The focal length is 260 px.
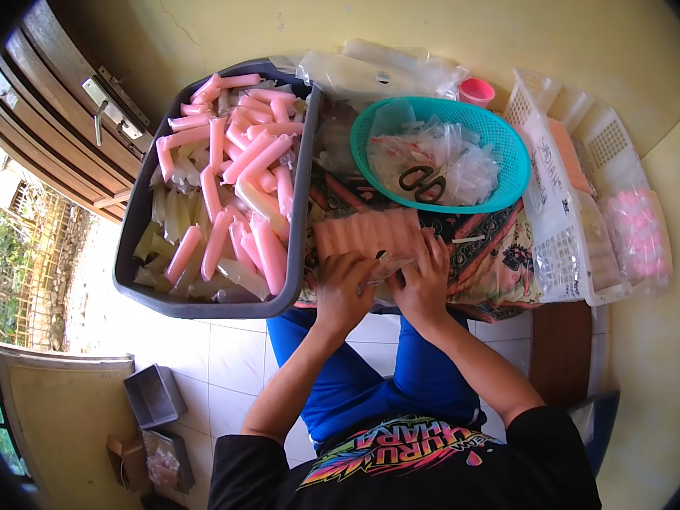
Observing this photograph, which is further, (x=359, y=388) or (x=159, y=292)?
(x=359, y=388)

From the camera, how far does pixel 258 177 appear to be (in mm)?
413

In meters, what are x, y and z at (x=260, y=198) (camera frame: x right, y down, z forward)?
(-0.123, -0.088, 0.389)

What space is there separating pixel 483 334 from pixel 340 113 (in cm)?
106.7

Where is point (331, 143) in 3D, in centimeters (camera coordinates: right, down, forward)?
(-1.8, -21.5, 47.9)

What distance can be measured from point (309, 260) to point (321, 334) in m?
0.130

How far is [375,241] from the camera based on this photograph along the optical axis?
0.428 metres

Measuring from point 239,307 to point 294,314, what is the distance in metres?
0.314

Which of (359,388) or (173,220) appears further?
(359,388)

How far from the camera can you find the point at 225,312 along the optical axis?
293 mm

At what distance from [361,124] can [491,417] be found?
2.180ft

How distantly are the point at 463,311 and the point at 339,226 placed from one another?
0.309m

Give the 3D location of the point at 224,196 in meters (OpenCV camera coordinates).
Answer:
(-0.210, -0.104, 0.435)

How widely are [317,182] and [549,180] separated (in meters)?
0.428

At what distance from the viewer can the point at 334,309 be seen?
0.370 meters

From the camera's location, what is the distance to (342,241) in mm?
437

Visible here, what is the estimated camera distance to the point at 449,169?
0.429m

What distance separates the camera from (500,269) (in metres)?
0.405

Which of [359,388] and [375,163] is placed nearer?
[375,163]

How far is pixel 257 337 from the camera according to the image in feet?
3.639

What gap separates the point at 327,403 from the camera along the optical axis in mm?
499
